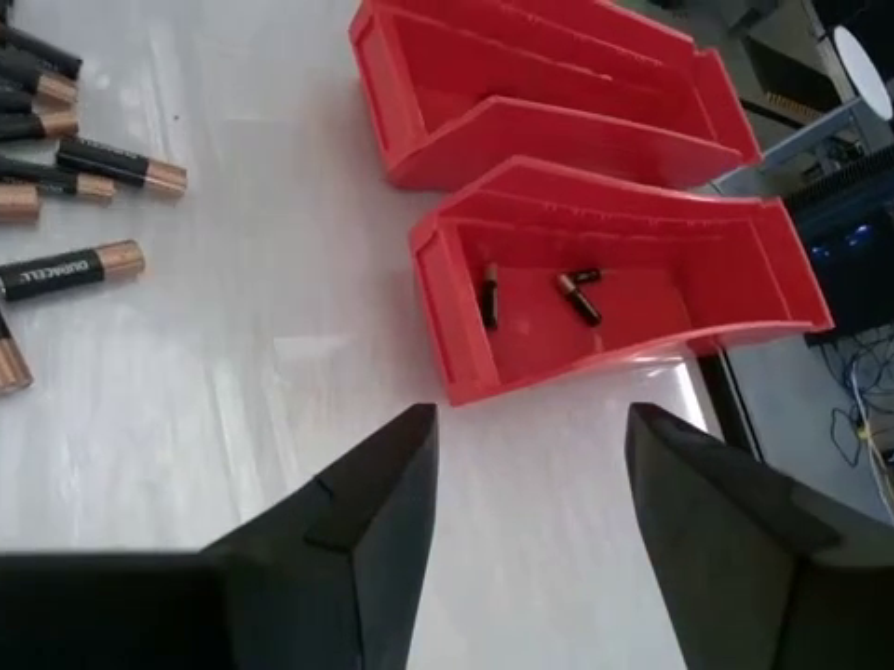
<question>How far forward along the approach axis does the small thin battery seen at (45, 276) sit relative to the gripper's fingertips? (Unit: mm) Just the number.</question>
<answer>120</answer>
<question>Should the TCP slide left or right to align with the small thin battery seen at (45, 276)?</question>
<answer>left</answer>
